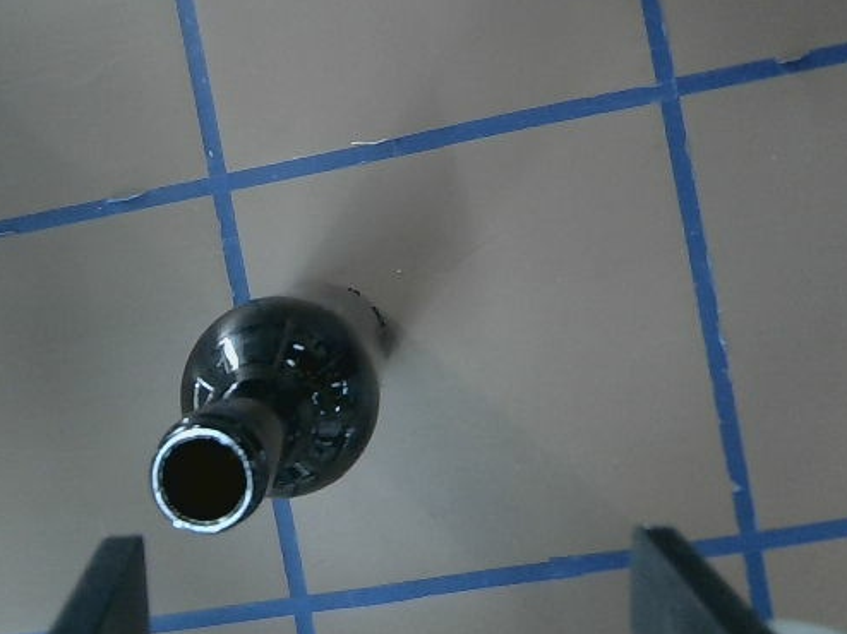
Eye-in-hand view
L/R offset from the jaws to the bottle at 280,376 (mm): left 27
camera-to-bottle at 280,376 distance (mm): 264
